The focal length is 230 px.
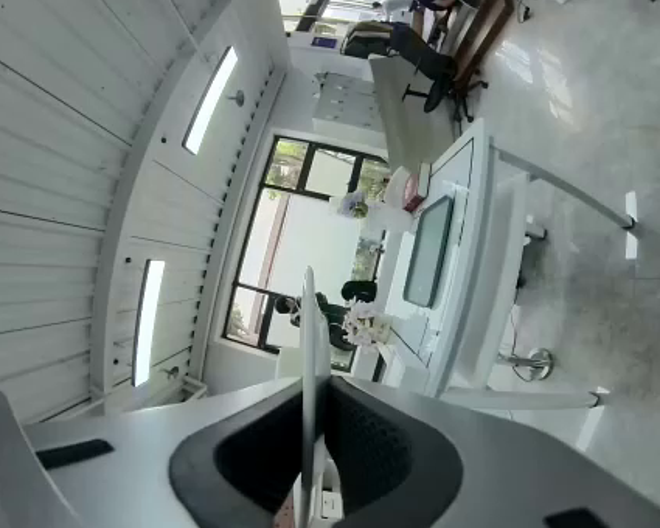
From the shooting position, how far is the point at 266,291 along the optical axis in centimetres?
375.1

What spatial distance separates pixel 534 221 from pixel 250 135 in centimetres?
381.7

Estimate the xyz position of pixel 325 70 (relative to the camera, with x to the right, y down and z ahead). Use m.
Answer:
(-0.069, -3.144, 3.192)

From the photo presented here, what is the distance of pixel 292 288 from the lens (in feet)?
12.317

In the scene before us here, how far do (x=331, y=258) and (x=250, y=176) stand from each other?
186.4 cm

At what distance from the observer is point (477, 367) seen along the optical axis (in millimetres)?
596

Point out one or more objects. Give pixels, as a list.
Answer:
- plate [309, 340]

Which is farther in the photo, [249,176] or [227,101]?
[249,176]

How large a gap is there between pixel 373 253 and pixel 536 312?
9.332 ft

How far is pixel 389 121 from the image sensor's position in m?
2.802

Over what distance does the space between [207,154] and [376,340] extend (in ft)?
9.676

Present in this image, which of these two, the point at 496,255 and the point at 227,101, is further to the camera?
the point at 227,101

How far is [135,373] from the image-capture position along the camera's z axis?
1.630 m

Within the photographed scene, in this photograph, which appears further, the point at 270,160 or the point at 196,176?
the point at 270,160

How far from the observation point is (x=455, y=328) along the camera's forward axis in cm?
50.3

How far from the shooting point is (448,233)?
24.75 inches

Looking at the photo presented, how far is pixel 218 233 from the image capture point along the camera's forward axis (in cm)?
337.4

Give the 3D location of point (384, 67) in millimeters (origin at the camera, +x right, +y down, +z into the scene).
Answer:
(798, -2882, 2817)
